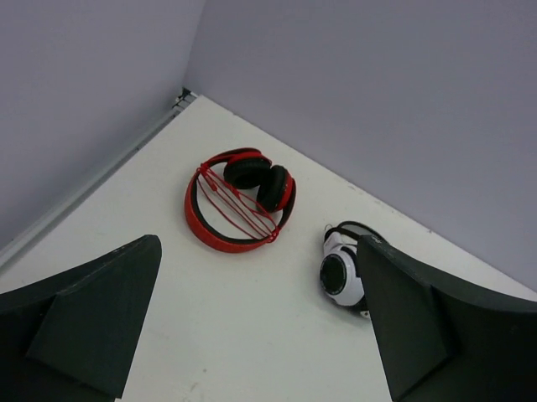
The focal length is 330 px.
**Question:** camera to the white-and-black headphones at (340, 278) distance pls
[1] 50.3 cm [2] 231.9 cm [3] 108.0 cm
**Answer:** 1

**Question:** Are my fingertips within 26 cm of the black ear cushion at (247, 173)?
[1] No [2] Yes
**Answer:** 1

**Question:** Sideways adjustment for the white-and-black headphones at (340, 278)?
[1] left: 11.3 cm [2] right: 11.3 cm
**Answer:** 2

